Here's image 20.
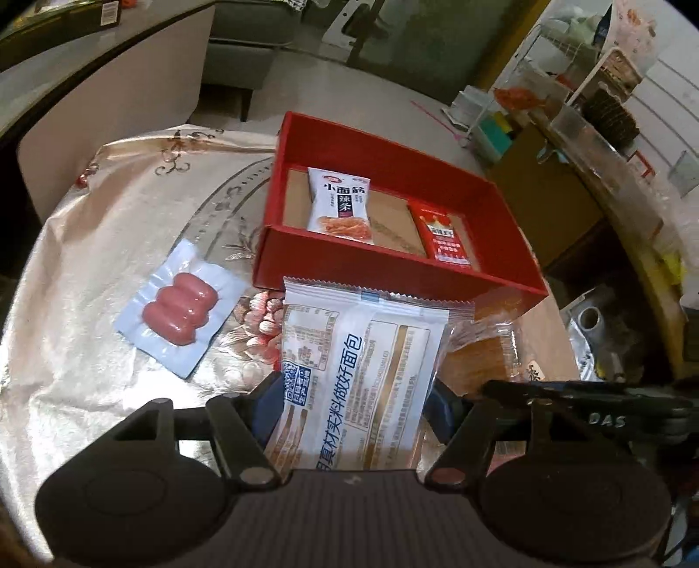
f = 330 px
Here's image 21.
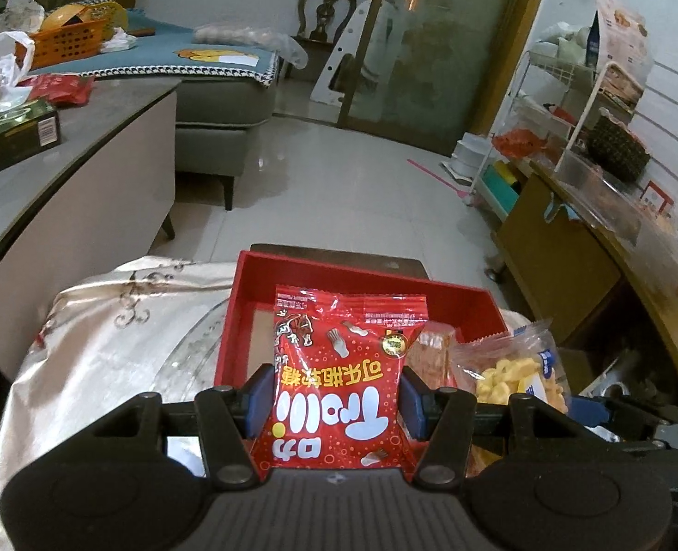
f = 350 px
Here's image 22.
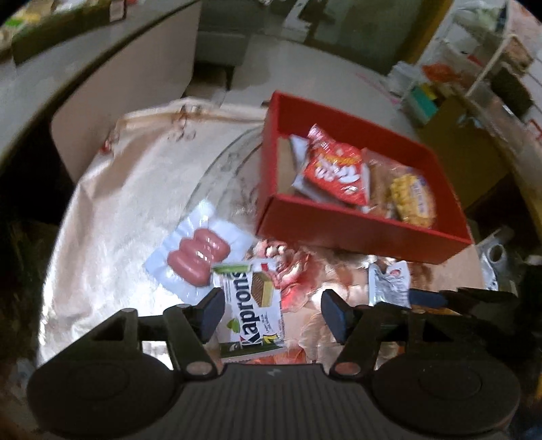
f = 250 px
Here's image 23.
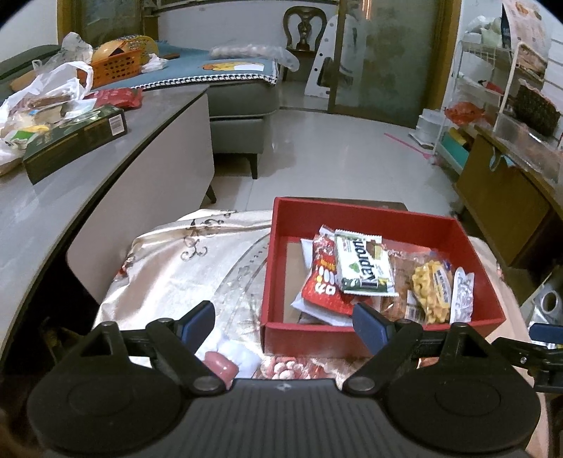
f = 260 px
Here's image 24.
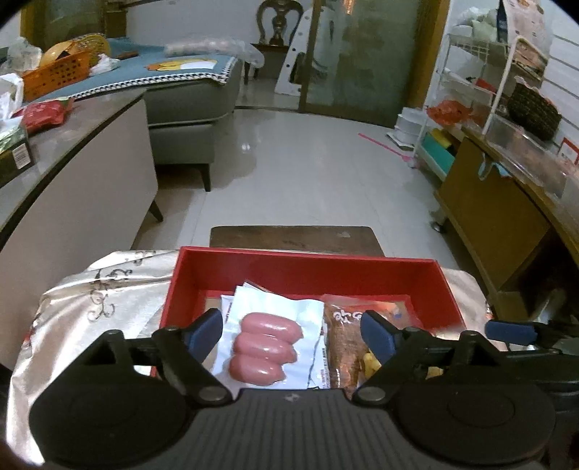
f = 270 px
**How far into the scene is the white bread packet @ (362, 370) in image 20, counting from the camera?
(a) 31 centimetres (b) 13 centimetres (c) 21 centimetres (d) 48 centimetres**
b

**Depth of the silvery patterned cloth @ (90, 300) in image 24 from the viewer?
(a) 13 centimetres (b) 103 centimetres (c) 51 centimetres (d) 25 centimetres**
d

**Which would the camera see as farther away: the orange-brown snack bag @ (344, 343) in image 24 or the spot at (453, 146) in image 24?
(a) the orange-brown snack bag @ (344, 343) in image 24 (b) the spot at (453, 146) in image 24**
b

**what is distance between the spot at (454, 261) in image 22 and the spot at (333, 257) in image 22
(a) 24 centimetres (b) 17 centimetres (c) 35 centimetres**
a

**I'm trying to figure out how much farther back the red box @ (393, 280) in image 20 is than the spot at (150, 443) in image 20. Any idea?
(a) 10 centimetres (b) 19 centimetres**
b

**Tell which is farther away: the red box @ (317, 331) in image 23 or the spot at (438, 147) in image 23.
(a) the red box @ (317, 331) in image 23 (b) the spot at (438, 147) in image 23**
b

